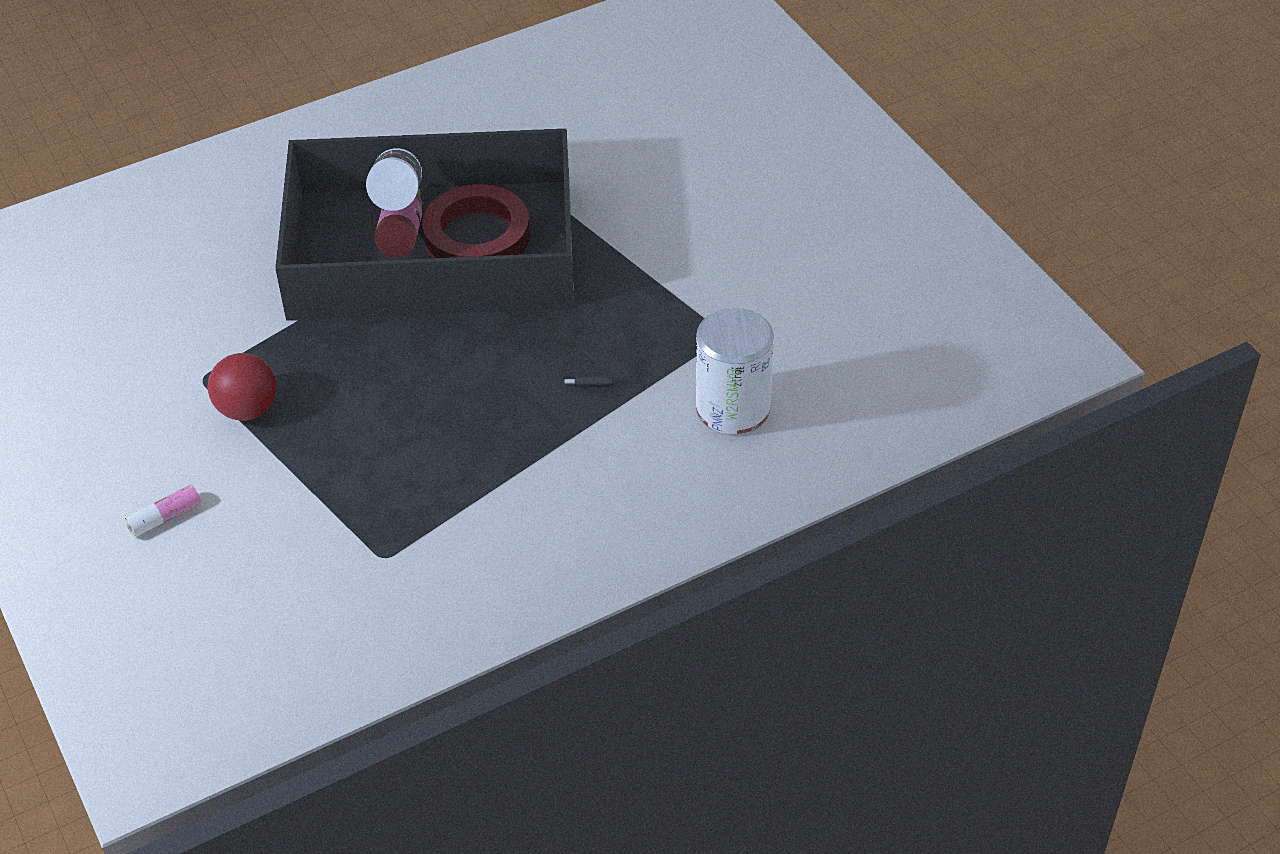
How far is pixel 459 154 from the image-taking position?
2.19 metres

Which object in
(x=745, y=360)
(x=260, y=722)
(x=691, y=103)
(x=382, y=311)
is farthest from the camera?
(x=691, y=103)

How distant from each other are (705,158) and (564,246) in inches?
8.36

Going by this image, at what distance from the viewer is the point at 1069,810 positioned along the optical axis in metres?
2.39

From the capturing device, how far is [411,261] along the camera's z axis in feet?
6.68

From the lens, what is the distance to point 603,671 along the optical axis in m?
1.66

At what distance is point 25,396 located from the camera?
202.5 centimetres

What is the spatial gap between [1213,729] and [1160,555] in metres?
0.72

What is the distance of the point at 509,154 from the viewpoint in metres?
2.19

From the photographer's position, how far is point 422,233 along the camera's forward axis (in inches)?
85.46

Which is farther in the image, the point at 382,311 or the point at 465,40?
the point at 465,40

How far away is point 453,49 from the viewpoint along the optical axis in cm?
365.2

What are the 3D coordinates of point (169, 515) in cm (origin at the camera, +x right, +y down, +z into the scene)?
(-44.6, 8.4, 190.3)

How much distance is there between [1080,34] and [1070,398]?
1828 millimetres

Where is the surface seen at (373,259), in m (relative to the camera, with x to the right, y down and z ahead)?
(-0.285, -0.179, 2.145)

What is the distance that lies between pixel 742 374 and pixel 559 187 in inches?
16.53

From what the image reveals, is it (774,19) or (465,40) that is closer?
(774,19)
